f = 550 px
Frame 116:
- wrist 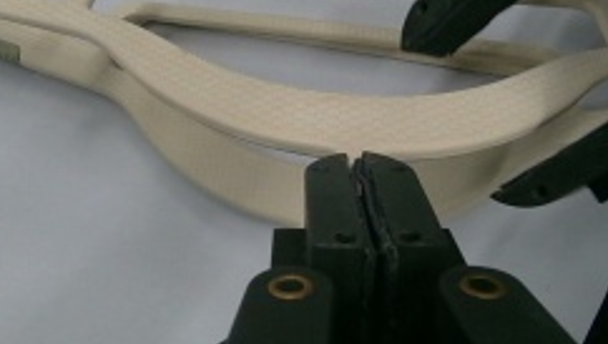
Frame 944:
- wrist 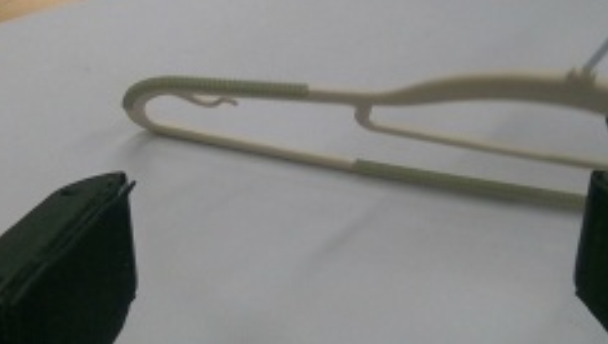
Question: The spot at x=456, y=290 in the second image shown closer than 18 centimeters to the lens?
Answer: nope

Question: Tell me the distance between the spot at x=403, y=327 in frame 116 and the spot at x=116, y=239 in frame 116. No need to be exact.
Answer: 11 centimeters

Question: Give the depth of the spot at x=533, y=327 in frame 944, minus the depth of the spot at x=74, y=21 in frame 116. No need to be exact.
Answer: 12 centimeters

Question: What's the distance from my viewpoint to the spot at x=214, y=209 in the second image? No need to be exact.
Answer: 29 centimeters

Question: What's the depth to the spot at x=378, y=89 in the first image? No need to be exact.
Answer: 18 centimeters

